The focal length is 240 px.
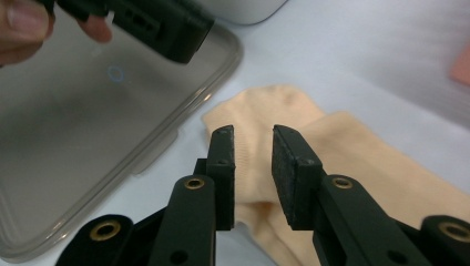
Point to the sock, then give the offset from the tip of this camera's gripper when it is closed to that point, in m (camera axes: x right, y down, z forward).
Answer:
(343, 161), offset (0.048, 0.008, 0.014)

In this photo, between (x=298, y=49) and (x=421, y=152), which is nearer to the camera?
(x=421, y=152)

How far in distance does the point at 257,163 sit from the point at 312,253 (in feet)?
0.17

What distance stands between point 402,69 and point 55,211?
0.854 feet

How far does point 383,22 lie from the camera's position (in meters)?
0.19

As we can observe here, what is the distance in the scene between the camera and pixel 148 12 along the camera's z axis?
11.4 centimetres

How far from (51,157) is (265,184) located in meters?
0.18

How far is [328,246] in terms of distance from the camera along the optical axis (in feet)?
0.21

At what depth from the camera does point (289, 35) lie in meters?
0.20

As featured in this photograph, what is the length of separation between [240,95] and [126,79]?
0.12 metres

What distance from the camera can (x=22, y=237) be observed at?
16.2 centimetres

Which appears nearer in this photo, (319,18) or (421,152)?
(421,152)

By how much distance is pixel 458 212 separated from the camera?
0.12 m

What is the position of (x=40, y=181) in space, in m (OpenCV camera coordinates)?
(-0.149, 0.037, 0.183)

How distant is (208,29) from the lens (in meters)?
0.13

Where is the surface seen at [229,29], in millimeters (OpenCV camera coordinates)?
(-4, -97, 225)

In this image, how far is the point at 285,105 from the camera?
0.16 metres

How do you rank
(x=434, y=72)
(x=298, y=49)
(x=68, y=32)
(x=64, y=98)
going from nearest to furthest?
1. (x=434, y=72)
2. (x=298, y=49)
3. (x=64, y=98)
4. (x=68, y=32)
